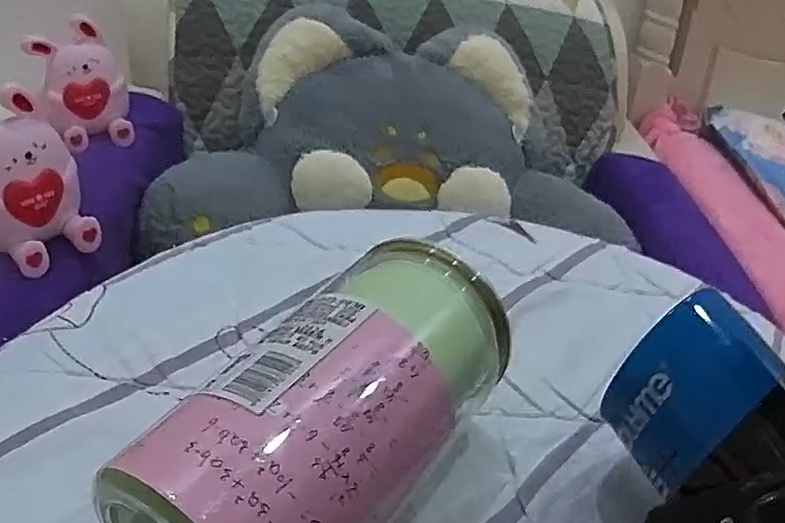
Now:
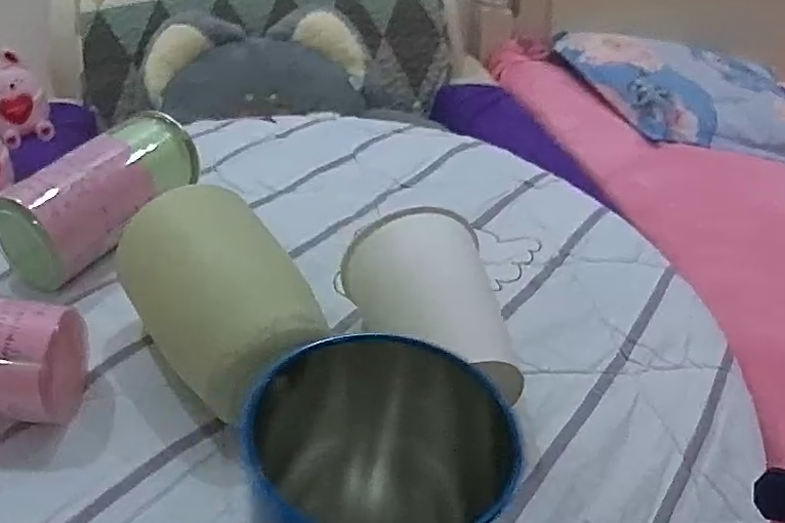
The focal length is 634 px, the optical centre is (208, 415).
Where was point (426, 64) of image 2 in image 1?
[589, 121]
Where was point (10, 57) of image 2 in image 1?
[86, 29]
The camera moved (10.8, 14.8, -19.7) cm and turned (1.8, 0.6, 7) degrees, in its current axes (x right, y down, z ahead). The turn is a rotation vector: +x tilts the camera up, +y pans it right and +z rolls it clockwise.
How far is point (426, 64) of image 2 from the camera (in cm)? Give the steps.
In image 1: (589, 121)
Lens distortion: too large to triangulate
Estimated depth ≈ 94.0 cm
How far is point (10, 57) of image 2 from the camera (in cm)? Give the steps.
In image 1: (86, 29)
Lens distortion: too large to triangulate
Estimated depth ≈ 84.8 cm
